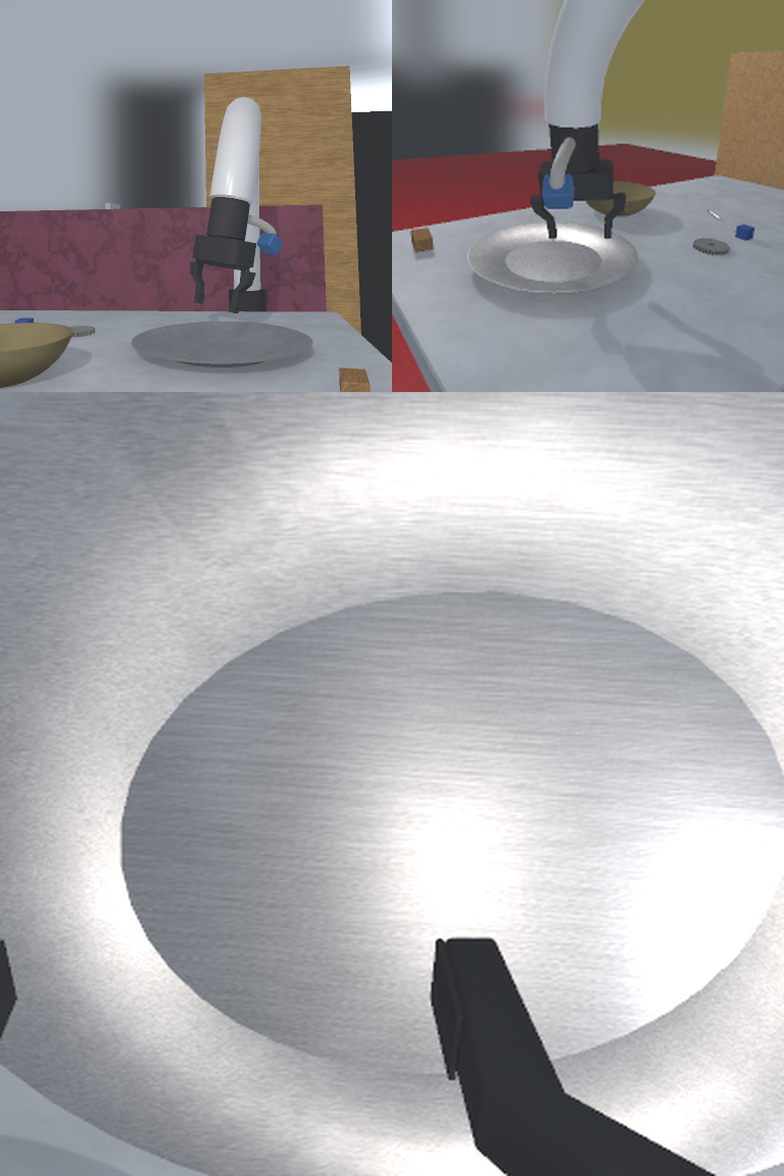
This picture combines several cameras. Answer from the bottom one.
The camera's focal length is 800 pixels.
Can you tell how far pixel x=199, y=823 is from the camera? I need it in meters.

approx. 0.160 m

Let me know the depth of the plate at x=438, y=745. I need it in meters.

approx. 0.150 m

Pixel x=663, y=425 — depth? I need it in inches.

approx. 4.3 in

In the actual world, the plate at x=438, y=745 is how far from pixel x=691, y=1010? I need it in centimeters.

approx. 9.6 cm

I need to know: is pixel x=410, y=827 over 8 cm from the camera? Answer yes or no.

yes

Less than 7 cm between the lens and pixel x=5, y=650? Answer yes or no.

no

